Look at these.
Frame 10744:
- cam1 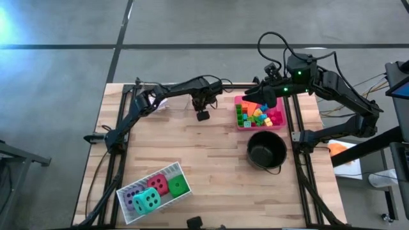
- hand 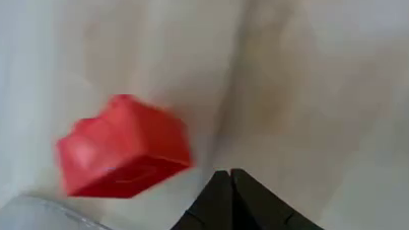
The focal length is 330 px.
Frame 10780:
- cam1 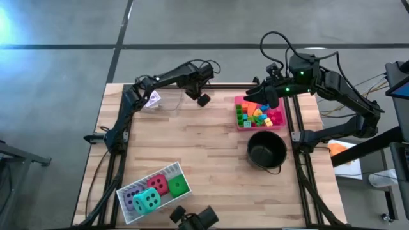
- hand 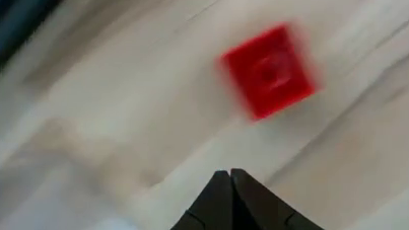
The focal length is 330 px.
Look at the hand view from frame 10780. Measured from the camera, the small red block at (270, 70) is 152 mm away.
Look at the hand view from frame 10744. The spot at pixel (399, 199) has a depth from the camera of 124 mm.
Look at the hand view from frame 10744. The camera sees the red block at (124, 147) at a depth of 94 mm.
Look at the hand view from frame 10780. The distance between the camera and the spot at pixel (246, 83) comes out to 155 mm.
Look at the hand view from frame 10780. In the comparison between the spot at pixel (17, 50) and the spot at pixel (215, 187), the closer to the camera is the spot at pixel (215, 187).
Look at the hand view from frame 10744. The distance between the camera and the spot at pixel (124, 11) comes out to 110 mm.
